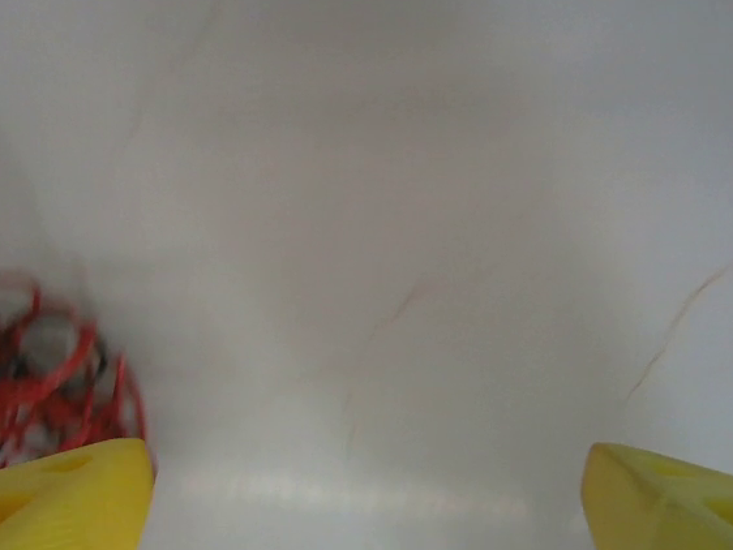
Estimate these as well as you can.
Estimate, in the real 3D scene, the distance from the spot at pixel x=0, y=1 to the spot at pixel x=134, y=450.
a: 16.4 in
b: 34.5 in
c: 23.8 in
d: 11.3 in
d

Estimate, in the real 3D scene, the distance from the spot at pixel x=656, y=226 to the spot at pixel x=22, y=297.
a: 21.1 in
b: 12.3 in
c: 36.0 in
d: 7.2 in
b

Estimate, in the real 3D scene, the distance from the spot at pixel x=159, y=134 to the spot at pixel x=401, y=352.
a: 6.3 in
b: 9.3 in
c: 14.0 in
a

